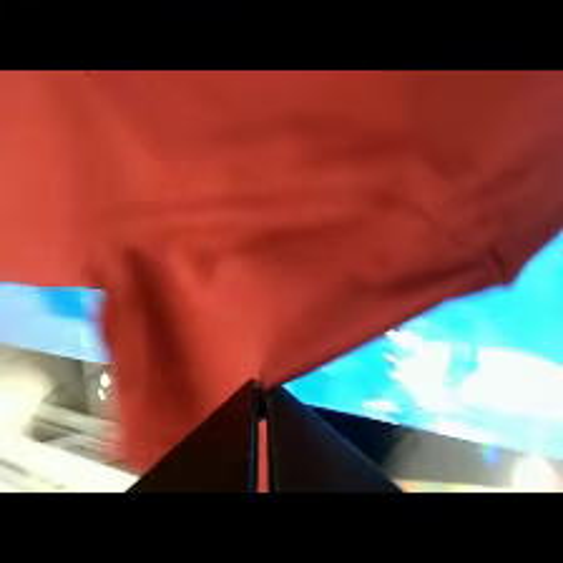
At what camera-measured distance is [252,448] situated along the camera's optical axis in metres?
0.133

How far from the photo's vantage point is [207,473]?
0.352 ft

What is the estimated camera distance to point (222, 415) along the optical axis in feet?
0.441

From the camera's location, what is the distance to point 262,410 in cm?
14.3

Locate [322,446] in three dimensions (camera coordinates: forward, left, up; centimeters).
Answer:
(11.5, -1.6, -2.7)

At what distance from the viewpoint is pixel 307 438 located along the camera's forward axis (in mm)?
119

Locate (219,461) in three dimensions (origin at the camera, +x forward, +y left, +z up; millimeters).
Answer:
(112, 5, -29)

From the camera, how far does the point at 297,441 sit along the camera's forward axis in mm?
118

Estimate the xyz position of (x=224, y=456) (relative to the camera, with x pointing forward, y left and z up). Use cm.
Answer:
(11.5, 0.4, -2.8)

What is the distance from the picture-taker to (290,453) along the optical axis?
11.3 centimetres

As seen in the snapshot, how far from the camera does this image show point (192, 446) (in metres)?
0.120

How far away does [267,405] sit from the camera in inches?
5.52
